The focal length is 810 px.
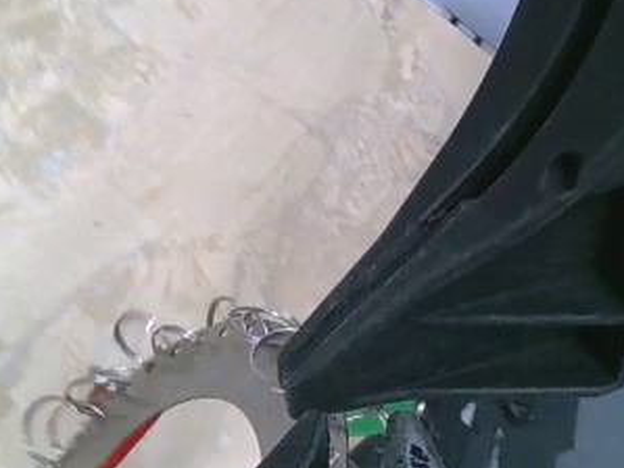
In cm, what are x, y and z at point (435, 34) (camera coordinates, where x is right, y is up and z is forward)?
(11.0, 17.5, 72.2)

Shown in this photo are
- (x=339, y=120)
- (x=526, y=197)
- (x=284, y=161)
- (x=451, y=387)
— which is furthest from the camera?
(x=339, y=120)

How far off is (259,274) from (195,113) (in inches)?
4.61

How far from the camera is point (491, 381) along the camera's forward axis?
0.616 feet

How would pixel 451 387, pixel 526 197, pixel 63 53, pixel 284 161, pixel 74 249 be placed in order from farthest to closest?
1. pixel 284 161
2. pixel 63 53
3. pixel 74 249
4. pixel 451 387
5. pixel 526 197

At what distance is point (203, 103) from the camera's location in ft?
1.80

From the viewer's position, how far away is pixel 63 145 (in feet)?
1.58

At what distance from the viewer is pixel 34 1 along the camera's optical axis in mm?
524

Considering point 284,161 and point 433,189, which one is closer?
point 433,189

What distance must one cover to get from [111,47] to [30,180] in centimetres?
11.8

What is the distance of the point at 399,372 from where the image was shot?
0.604 feet

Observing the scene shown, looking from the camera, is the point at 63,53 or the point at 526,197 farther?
the point at 63,53

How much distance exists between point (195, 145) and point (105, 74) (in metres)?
0.07

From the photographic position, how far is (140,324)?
450 millimetres

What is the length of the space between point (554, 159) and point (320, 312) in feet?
0.20

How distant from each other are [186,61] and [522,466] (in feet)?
1.15

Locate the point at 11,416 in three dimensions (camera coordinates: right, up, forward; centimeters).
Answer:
(-14.1, -8.7, 39.4)

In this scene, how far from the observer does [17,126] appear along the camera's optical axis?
47.4 centimetres

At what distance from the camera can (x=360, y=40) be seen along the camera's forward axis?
0.66m

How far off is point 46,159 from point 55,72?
6.3 centimetres

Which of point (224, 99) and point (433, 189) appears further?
point (224, 99)

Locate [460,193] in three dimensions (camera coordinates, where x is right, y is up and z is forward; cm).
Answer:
(3.2, 0.9, 17.2)

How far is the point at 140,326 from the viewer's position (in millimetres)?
449
